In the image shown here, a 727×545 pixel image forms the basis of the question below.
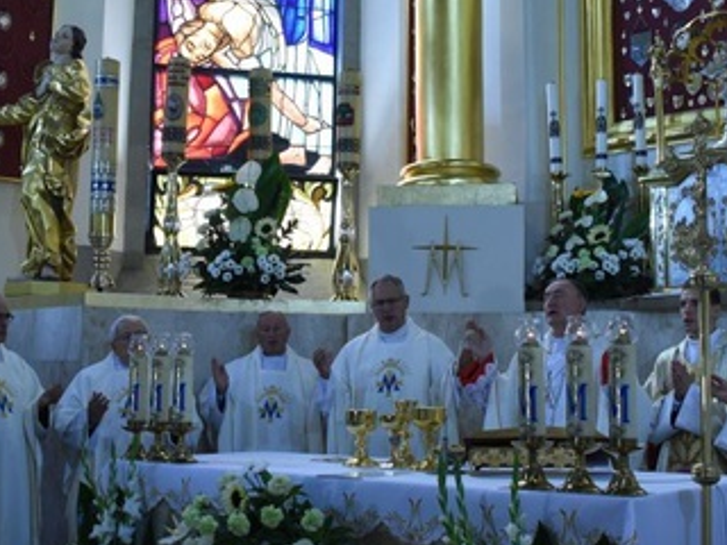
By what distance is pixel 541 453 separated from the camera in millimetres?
4239

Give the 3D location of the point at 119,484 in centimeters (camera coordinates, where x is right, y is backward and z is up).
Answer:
(-96, -507, -84)

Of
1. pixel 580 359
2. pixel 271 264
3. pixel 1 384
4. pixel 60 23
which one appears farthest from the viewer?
pixel 60 23

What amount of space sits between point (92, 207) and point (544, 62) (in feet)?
12.6

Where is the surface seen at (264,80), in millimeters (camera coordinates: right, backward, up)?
(-756, -9709, 1477)

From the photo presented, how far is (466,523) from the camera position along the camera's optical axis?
373 centimetres

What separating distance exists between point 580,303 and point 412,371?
1.06 meters

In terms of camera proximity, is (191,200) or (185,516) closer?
(185,516)

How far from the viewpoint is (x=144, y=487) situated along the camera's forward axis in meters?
5.13

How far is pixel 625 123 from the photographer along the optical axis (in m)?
9.82

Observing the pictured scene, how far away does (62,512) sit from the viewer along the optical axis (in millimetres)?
7311

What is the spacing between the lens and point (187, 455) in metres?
5.39

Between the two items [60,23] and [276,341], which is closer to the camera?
[276,341]

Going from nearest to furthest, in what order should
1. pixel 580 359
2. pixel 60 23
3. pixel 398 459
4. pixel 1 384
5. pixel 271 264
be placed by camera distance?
pixel 580 359
pixel 398 459
pixel 1 384
pixel 271 264
pixel 60 23

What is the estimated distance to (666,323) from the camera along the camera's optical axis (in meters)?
7.86

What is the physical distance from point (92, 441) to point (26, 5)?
4662mm

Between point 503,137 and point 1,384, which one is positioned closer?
point 1,384

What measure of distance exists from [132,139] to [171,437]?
617cm

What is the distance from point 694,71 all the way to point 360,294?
9.93 ft

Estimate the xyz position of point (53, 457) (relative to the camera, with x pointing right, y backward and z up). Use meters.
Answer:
(-1.76, -7.31, -1.05)

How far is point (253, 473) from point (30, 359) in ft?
13.1

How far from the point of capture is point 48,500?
7384mm

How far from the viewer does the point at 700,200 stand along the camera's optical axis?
450 cm
